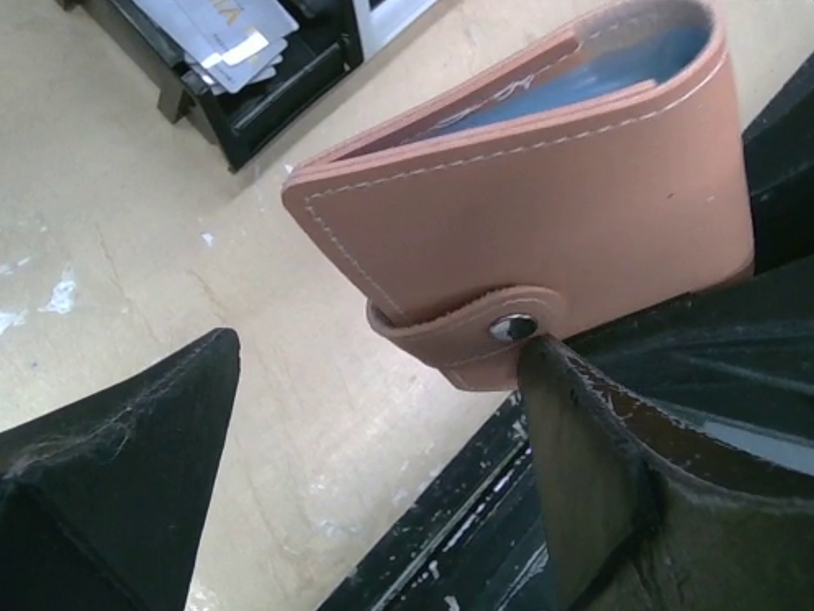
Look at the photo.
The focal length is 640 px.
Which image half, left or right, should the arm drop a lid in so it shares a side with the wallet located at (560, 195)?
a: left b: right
b
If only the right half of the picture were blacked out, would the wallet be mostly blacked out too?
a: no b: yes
b
